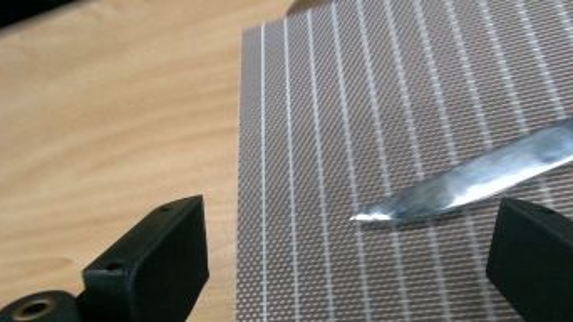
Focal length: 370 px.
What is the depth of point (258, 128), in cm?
16.8
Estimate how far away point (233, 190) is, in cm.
16.0
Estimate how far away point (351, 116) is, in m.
0.155
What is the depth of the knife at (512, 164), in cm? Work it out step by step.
Physical size ≈ 1.4 cm
Endpoints: (505, 147), (520, 182)
Size in pixels = √((520 − 505)² + (182 − 147)²) = 38 px
Depth = focal length × physical size ÷ size in pixels = 370 × 1.4 ÷ 38 = 13.6 cm
